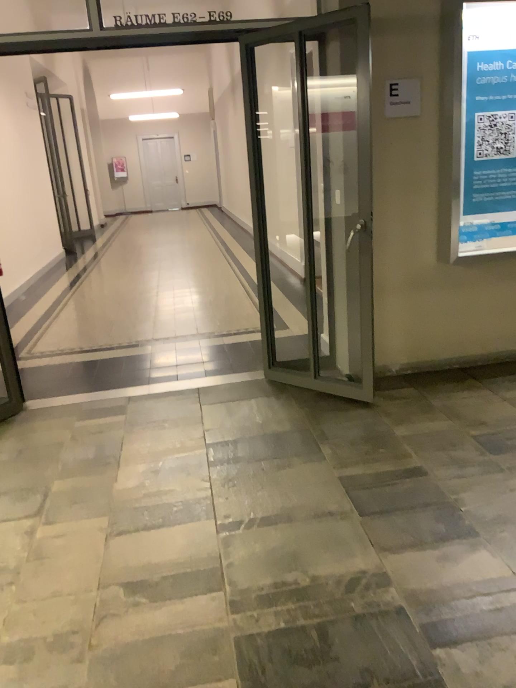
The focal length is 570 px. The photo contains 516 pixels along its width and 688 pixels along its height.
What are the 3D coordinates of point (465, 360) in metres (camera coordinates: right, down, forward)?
(1.40, 0.16, 3.86)

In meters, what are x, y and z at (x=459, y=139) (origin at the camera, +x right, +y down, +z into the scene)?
(1.20, -1.17, 3.40)

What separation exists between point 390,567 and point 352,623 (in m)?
0.32

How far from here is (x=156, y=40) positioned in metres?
3.27

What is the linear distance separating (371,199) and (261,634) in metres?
2.51

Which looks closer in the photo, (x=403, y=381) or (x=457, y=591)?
(x=457, y=591)

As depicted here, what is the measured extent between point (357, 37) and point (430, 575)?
8.13ft

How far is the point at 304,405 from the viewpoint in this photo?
351cm

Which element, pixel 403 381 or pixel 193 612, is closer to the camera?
pixel 193 612

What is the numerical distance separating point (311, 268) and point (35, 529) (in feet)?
6.65

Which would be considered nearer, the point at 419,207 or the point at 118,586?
the point at 118,586

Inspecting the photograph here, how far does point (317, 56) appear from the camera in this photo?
3.42 m

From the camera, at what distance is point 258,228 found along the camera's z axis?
355cm

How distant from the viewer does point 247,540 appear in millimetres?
2307

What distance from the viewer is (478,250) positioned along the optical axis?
361cm

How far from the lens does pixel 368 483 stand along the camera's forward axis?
2633 millimetres

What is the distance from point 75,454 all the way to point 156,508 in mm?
773

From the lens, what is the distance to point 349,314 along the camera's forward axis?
3.64 m

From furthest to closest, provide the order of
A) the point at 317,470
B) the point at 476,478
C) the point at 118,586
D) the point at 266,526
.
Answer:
the point at 317,470 > the point at 476,478 > the point at 266,526 > the point at 118,586

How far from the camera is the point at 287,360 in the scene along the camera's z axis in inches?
161

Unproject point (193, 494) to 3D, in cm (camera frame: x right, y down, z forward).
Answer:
(-29, 73, 265)

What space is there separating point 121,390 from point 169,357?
2.21 feet

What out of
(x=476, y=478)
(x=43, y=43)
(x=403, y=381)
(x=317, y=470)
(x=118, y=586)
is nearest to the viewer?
(x=118, y=586)
